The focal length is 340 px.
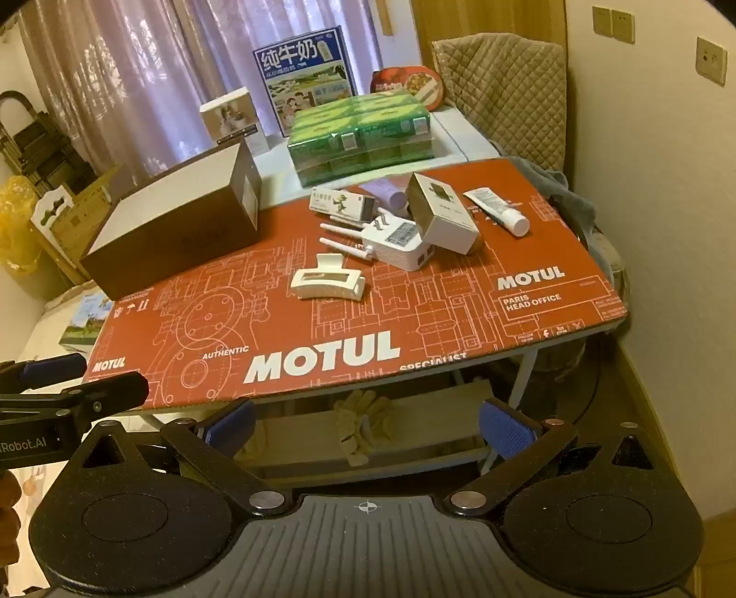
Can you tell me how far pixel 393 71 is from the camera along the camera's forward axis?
748 mm

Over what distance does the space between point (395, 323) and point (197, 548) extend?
0.349 meters

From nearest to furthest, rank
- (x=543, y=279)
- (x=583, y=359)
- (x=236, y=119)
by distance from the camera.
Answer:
(x=543, y=279) < (x=236, y=119) < (x=583, y=359)

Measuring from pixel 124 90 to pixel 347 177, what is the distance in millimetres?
1729

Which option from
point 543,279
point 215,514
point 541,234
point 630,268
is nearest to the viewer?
point 215,514

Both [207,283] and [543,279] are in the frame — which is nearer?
[543,279]

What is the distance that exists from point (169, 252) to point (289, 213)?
0.225 m

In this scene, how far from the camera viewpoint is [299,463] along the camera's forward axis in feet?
2.372

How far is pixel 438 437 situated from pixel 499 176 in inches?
20.94

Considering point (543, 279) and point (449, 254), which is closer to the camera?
point (543, 279)

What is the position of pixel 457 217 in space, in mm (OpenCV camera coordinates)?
(104, -117, 381)

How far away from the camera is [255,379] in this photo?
1.219ft

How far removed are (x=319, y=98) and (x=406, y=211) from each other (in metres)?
0.544

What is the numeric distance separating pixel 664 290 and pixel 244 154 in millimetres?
1095

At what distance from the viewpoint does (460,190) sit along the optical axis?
526 millimetres

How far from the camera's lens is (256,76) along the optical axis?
1.385 metres

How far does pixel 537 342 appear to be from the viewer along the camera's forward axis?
332 mm

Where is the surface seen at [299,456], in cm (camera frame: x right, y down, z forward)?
(-15.4, 31.1, 72.0)

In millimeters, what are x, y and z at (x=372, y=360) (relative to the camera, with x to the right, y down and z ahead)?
(5, 45, 358)

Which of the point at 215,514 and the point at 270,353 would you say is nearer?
the point at 215,514

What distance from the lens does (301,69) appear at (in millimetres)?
702

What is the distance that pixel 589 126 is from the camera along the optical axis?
0.792m

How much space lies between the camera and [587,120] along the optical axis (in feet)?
2.582
